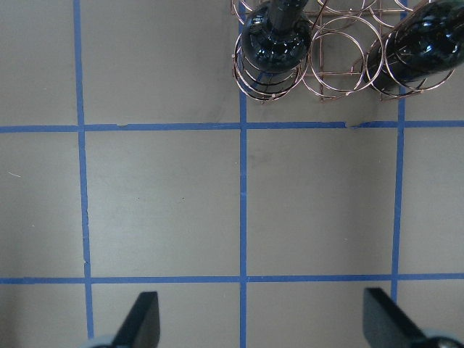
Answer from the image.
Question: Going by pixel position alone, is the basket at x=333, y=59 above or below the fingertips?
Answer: above

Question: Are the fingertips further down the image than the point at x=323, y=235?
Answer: yes

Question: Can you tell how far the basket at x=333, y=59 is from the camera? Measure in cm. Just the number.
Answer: 50.1

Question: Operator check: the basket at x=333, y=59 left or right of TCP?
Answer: right

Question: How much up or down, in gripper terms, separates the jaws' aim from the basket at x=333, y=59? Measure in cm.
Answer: up by 19.0

